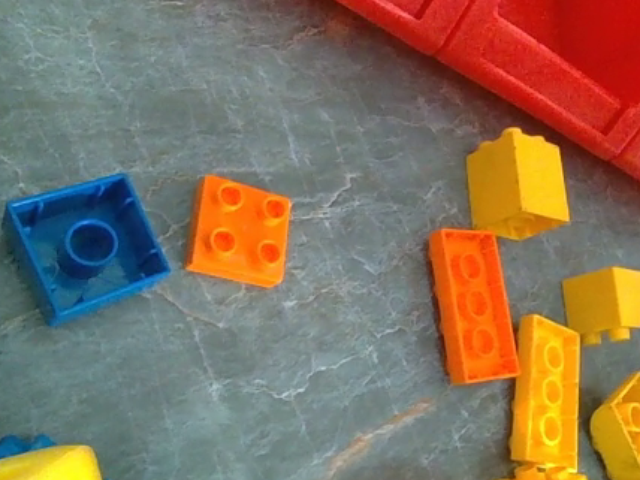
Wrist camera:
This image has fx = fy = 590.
Would the test x > width / 2 evaluate to true for the yellow brick at (515, 171)?
Answer: Yes.
Suppose the orange square brick at (240, 220) is pushed on its left side, camera view. Does it slide toward the blue brick at (87, 247)?
Answer: No.
Which side of the blue brick at (87, 247) would I tap, right or left as seen in the image, to move it farther from the yellow brick at (515, 171)?
Answer: Right.
